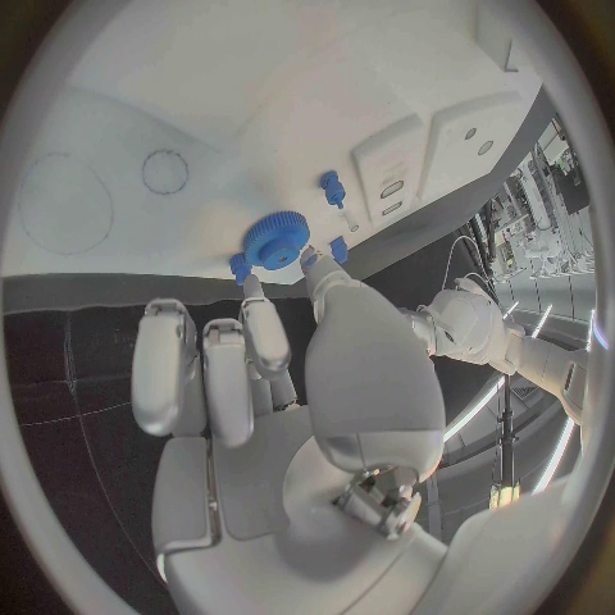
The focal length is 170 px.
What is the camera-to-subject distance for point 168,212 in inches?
3.04

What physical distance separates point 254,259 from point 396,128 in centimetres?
13.6

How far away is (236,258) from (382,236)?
0.787 ft

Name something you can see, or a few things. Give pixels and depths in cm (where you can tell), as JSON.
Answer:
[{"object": "board", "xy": [194, 104]}, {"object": "small blue peg", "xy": [333, 188], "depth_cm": 10.6}, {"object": "gear", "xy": [273, 238], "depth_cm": 13.5}]

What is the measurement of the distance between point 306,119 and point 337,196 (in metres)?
0.049

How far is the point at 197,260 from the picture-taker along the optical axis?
5.30 inches

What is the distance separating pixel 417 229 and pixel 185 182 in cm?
39.2

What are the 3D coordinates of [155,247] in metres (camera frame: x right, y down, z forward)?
(-0.105, -0.034, 0.094)

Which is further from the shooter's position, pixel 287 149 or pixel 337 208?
pixel 337 208

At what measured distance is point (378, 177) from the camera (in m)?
0.112

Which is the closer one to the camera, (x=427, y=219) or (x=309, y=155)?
(x=309, y=155)

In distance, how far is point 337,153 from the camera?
0.092 meters

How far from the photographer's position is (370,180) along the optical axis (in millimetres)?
114

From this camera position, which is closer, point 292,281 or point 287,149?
point 287,149

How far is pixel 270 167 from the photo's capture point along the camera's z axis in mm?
86

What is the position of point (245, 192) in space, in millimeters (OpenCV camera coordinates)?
(-36, -58, 96)

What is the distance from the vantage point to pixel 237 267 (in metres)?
0.152

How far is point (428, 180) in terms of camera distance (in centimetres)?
12.8
